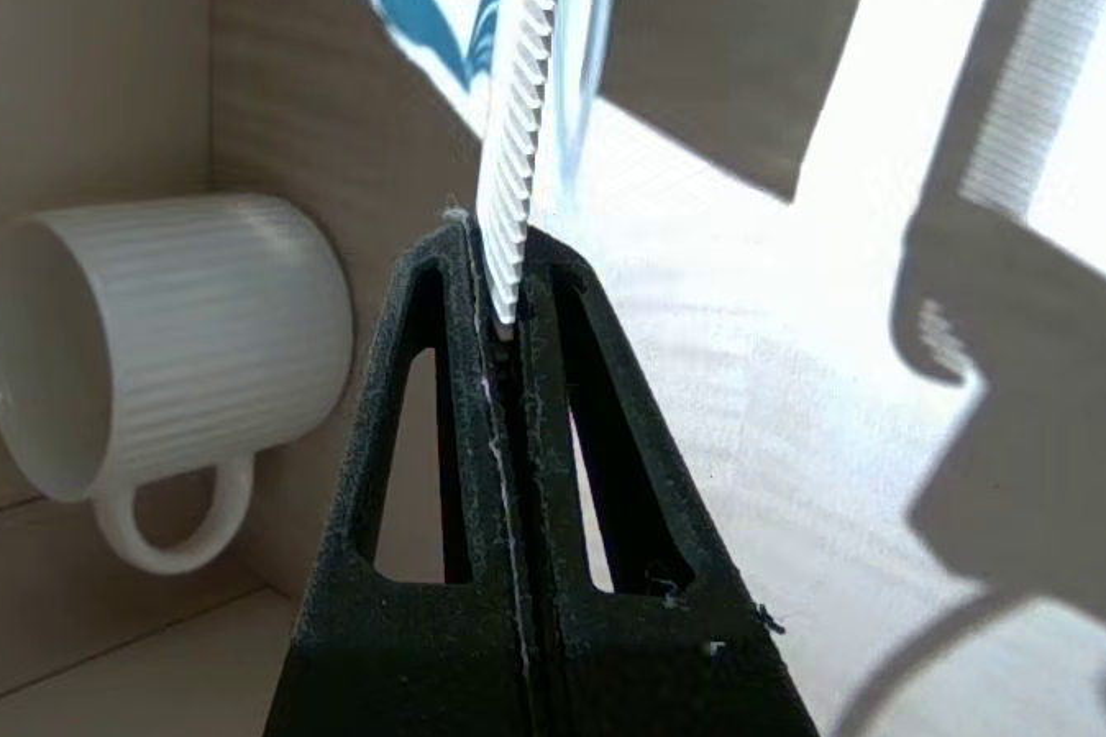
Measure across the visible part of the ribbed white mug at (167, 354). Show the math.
Physical size ≈ 12.6 cm
Opposite edges: (153, 200), (189, 571)
Size in the image = √((189 - 153)² + (571 - 200)²) = 373 px
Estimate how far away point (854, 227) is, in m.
0.246
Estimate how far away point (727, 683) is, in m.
0.076
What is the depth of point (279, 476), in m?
0.408
